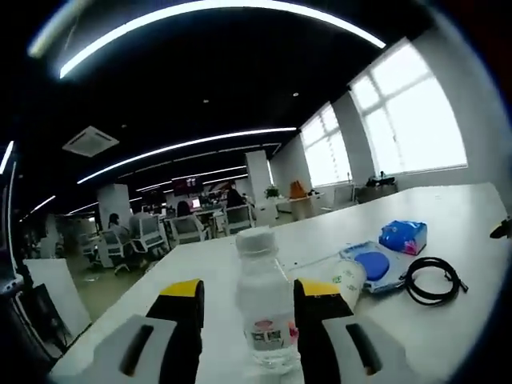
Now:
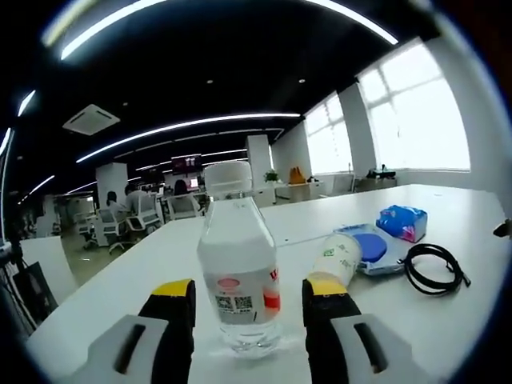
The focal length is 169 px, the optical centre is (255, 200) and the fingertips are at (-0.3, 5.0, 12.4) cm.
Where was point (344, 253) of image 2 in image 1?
[350, 278]
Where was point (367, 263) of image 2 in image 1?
[371, 283]
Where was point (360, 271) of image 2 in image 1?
[365, 290]
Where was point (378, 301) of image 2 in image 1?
[381, 316]
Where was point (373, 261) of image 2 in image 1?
[377, 279]
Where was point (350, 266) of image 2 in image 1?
[355, 289]
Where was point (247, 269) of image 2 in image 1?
[277, 310]
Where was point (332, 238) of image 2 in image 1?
[339, 264]
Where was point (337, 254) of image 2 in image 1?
[344, 280]
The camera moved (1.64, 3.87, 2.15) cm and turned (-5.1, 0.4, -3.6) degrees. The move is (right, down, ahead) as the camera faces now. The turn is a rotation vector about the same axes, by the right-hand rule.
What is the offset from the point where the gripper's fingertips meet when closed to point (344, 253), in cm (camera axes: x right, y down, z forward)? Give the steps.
Same point in image 1: (350, 278)
Lens distortion: too large to triangulate
Depth by eye: about 20.2 cm
Right of the camera: about 12.2 cm
Down from the camera: about 7.2 cm
Offset = (right, down, depth) - fingertips = (12.2, 7.2, 20.2) - (-0.3, 5.0, 12.4) = (12.5, 2.2, 7.8) cm
Would closing now pinch that exact spot? no
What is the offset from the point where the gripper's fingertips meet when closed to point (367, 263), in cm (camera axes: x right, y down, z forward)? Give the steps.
Same point in image 1: (371, 283)
Lens distortion: too large to triangulate
Depth by eye: about 21.7 cm
Right of the camera: about 18.2 cm
Down from the camera: about 10.2 cm
Offset = (right, down, depth) - fingertips = (18.2, 10.2, 21.7) - (-0.3, 5.0, 12.4) = (18.5, 5.2, 9.3) cm
Would closing now pinch that exact spot? no
